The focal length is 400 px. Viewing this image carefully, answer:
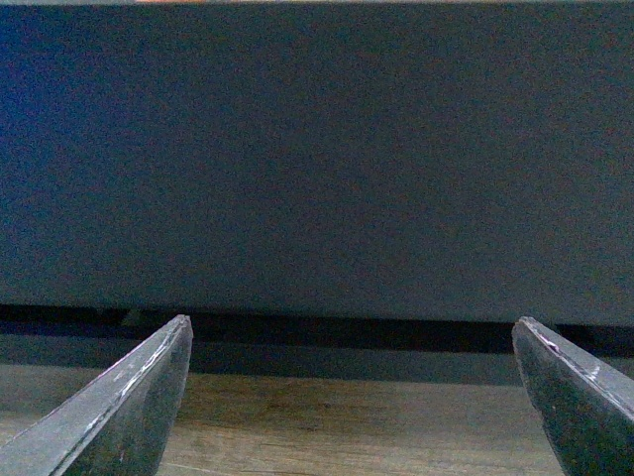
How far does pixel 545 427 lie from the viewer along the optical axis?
0.09m

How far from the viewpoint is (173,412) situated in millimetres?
91

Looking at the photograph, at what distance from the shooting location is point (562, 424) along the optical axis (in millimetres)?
83

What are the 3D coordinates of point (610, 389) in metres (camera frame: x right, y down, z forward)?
(0.054, 0.027, 0.071)

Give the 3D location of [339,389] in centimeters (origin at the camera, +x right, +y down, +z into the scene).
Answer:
(3.0, 20.0, 53.9)

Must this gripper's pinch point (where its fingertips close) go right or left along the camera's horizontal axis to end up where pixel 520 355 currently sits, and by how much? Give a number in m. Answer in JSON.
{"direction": "right", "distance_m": 0.043}

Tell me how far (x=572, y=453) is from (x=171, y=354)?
0.09 m

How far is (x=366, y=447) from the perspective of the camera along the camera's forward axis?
0.48 meters

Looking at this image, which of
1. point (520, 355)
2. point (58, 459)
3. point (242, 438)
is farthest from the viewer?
point (242, 438)

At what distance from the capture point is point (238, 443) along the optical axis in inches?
19.21

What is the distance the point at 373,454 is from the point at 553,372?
1.483 ft

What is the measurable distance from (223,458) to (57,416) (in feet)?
1.55

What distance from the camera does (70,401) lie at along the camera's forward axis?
0.07m

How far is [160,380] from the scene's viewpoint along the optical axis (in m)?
0.08

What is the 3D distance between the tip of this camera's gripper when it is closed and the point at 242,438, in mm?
463

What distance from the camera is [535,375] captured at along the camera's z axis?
0.09 meters

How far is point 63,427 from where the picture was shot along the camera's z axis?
0.06 meters

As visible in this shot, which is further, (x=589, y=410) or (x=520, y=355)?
(x=520, y=355)

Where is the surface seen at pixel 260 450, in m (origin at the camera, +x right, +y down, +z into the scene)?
(-0.070, 0.255, 0.482)

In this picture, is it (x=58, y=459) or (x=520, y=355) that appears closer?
(x=58, y=459)

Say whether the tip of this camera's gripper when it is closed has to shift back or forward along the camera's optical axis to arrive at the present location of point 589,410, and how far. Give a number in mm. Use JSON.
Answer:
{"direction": "back", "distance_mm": 25}

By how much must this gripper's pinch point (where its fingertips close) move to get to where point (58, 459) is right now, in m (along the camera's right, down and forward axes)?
(-0.046, 0.009, -0.043)

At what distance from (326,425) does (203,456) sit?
0.508 feet

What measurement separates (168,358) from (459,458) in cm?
47.9

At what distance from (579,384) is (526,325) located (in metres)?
0.02

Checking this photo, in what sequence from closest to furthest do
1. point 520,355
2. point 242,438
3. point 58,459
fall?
point 58,459 → point 520,355 → point 242,438
